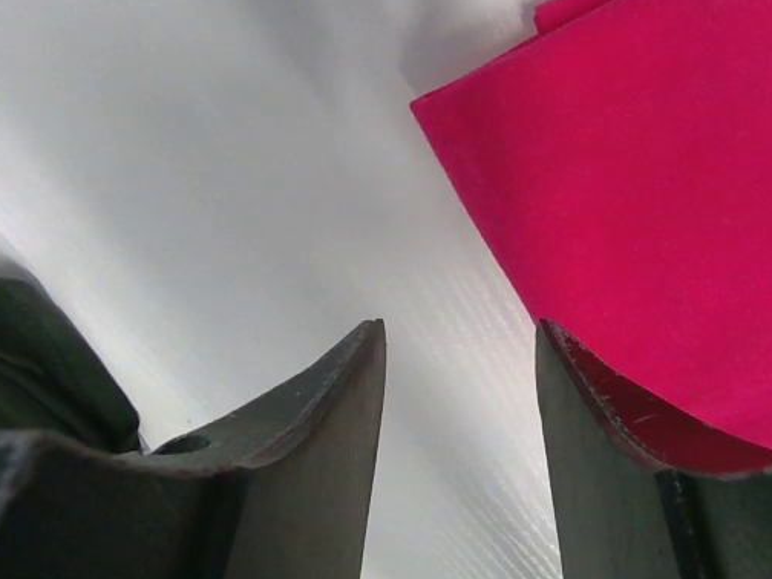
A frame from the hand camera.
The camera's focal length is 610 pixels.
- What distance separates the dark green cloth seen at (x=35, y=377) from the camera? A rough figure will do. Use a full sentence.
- From the lens, the dark green cloth is about 21 centimeters away.
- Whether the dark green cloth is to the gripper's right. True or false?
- false
